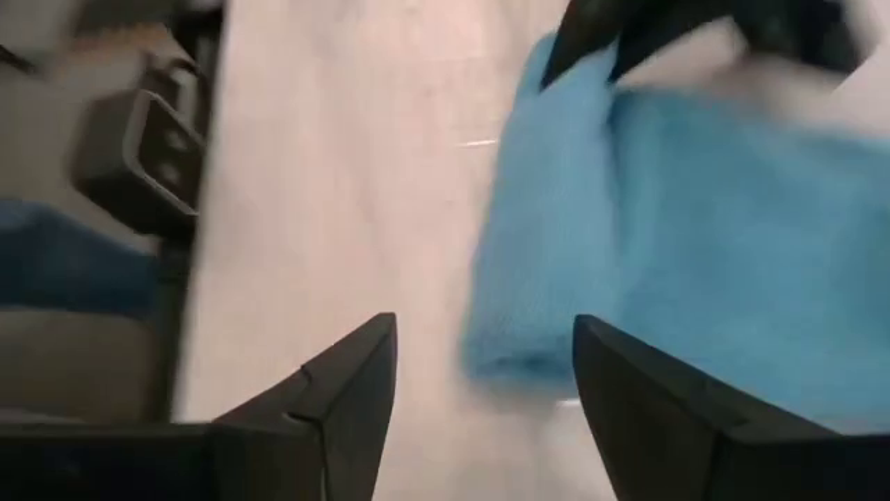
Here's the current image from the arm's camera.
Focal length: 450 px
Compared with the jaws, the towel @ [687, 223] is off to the right.
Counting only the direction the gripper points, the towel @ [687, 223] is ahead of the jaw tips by 0.08 m.
